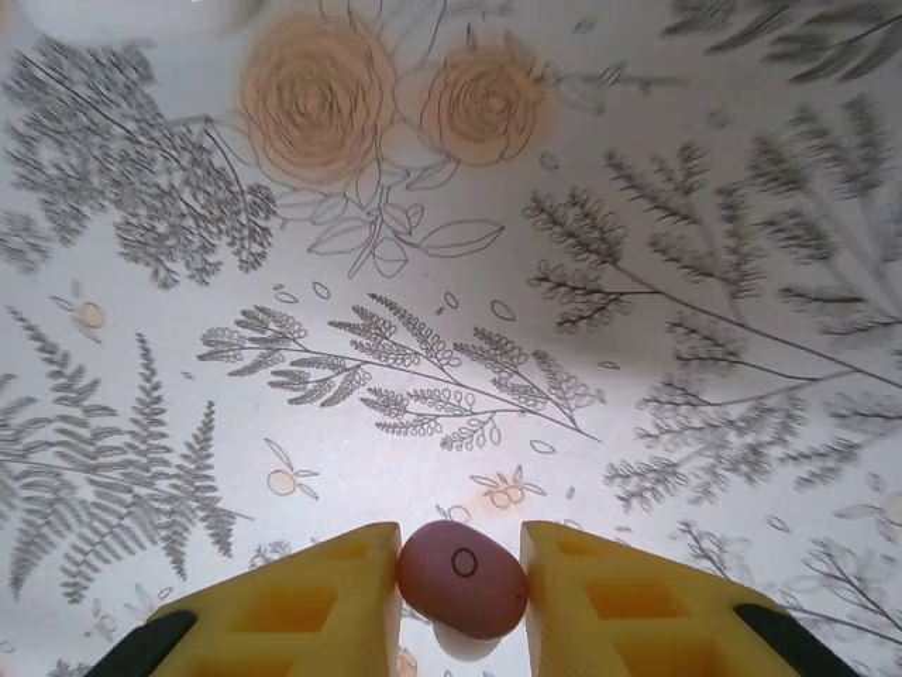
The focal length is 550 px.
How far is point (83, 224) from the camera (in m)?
0.153
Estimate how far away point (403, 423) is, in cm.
14.8
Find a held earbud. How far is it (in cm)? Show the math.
Pixel: (462, 578)
Endpoints: (411, 535), (508, 632)
Size in the image = √((508 − 411)² + (632 − 535)²) = 137 px
Actual size ≈ 2.1 cm
Depth = focal length × actual size ÷ size in the image = 550 × 2.1 ÷ 137 = 8.4 cm
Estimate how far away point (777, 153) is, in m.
0.120
